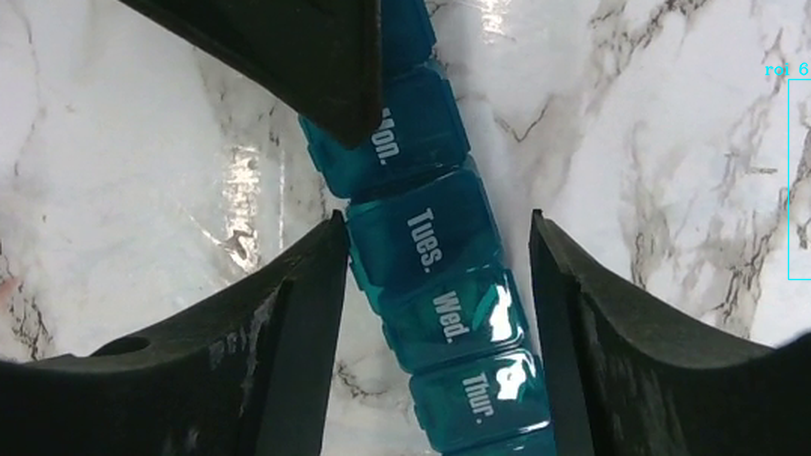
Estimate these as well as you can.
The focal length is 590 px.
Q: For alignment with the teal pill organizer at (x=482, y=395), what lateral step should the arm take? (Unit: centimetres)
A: Right: 1.2cm
